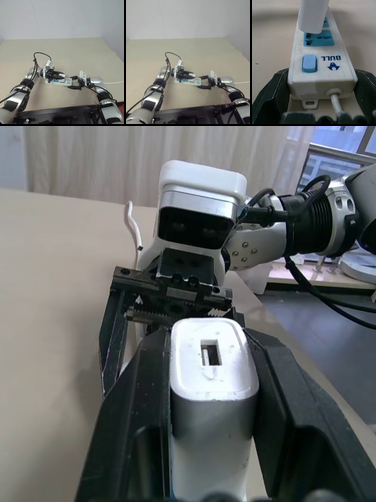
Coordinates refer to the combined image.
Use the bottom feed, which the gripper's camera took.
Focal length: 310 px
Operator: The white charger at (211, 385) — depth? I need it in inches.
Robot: About 3.0 inches
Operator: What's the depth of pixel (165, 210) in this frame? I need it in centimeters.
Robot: About 15.8 centimeters
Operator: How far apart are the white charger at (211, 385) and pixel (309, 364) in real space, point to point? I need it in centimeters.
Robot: About 20.6 centimeters
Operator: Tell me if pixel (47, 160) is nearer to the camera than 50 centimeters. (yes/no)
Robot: No
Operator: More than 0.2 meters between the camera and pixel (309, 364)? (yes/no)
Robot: Yes
